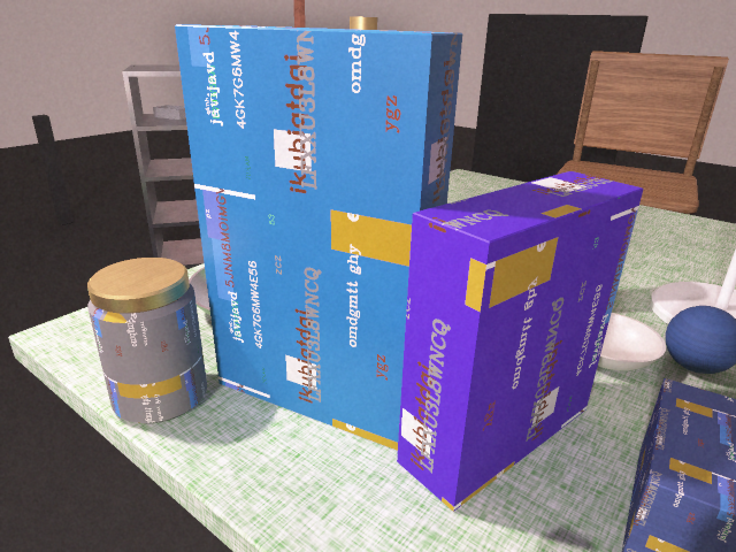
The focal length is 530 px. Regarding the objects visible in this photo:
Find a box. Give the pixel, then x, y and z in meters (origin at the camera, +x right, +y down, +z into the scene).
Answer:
(506,323), at (0.085, 0.029, 0.320)

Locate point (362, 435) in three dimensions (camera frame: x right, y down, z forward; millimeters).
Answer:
(-4, 130, 429)

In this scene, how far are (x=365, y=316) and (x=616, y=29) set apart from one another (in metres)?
2.514

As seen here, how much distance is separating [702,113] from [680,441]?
6.036 ft

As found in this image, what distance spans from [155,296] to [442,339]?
217mm

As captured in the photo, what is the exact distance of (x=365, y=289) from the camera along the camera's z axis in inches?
14.59

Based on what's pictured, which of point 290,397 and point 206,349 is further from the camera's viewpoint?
point 206,349

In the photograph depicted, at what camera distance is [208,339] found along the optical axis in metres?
0.556

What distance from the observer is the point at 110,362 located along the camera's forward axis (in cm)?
41.0

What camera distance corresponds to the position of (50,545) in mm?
1017

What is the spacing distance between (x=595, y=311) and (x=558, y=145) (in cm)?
249.1

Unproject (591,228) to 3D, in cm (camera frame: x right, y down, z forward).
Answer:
(14.8, -3.2, 34.8)

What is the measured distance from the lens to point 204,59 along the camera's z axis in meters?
0.357

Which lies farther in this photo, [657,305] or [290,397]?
[657,305]

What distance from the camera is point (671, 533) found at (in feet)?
1.002

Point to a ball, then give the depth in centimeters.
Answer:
(703, 339), 48.9 centimeters

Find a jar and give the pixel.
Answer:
(147, 338)

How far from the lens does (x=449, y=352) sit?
326 mm

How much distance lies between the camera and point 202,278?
626 millimetres

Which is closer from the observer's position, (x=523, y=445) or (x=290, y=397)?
(x=523, y=445)
